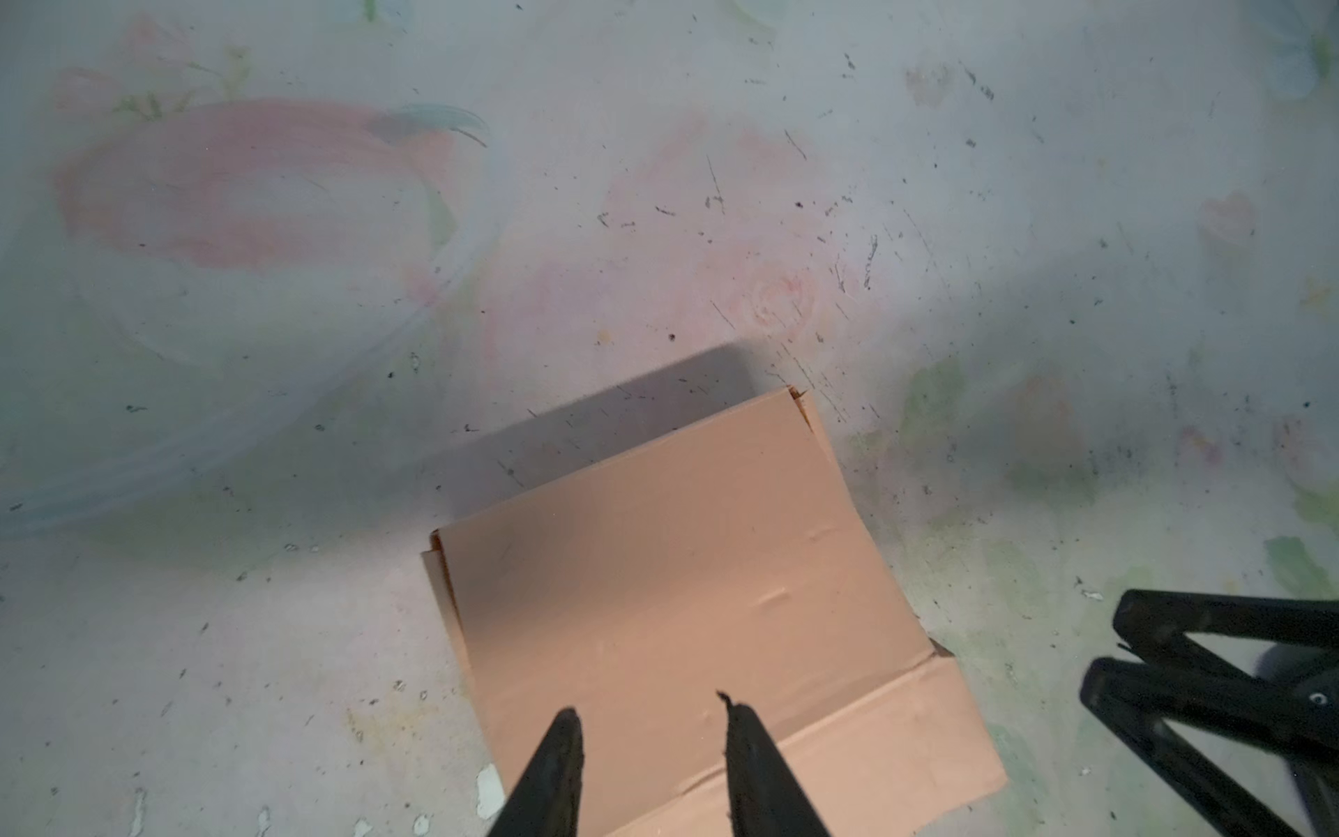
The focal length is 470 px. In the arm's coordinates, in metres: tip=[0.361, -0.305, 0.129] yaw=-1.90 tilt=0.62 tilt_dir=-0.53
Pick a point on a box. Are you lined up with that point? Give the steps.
Box: pixel (681, 573)
Where the gripper would land if lowered straight down: (628, 638)
Error right in the picture ≈ 0.018 m
Error up in the picture ≈ 0.020 m
Picture right, in the arm's axes = (cos(yaw), sin(yaw)) = (cos(-1.90), sin(-1.90)) = (-0.323, -0.946)
Picture up, in the arm's axes = (-sin(yaw), cos(yaw)) = (0.946, -0.323)
Move = error right · picture right + error up · picture up = 0.018 · (-0.323, -0.946) + 0.020 · (0.946, -0.323) = (0.013, -0.023) m
Goal = tip + move = (0.361, -0.305) + (0.013, -0.023) = (0.374, -0.328) m
Length of the move = √(0.013² + (-0.023)²) = 0.026 m
Lined up (within 0.02 m)? 0.026 ≥ 0.02, so no
